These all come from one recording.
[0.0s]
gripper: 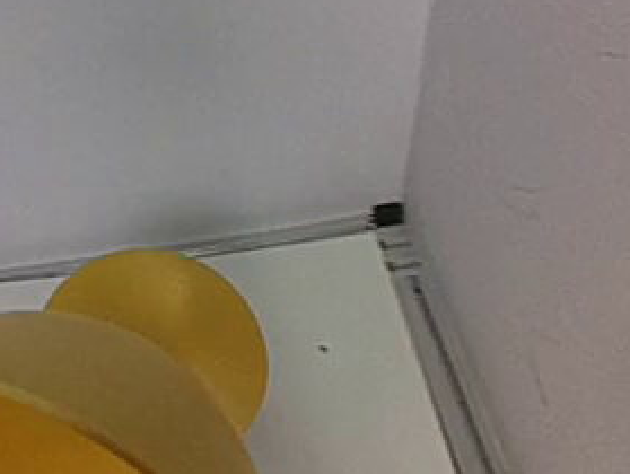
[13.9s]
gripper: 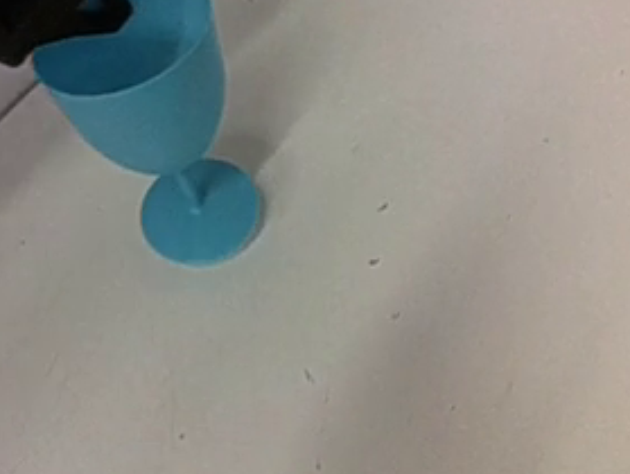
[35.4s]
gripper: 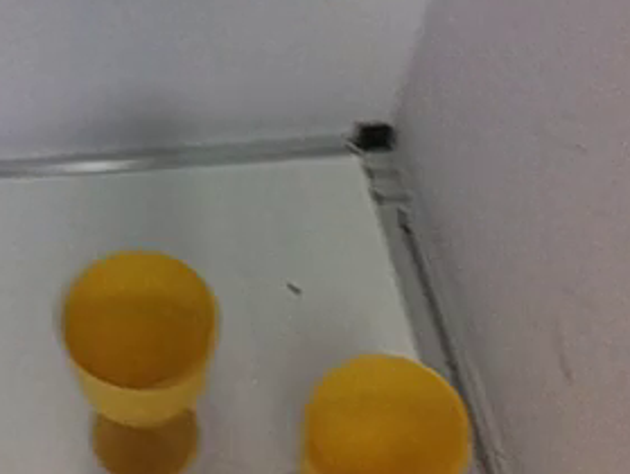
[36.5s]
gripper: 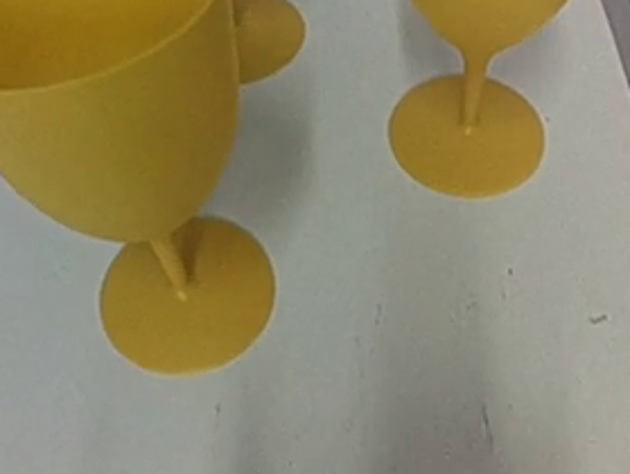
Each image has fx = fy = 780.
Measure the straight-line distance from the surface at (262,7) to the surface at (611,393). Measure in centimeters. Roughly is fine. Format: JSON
{"answer_cm": 27}
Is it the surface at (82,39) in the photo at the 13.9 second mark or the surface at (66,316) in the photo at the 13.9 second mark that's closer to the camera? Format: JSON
{"answer": "surface at (82,39) in the photo at the 13.9 second mark"}
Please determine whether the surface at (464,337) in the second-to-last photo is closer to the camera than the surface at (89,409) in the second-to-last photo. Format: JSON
{"answer": false}
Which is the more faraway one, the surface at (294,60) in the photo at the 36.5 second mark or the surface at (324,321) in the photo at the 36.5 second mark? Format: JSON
{"answer": "surface at (294,60) in the photo at the 36.5 second mark"}
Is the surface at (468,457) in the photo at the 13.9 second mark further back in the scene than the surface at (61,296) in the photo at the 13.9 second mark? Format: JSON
{"answer": false}
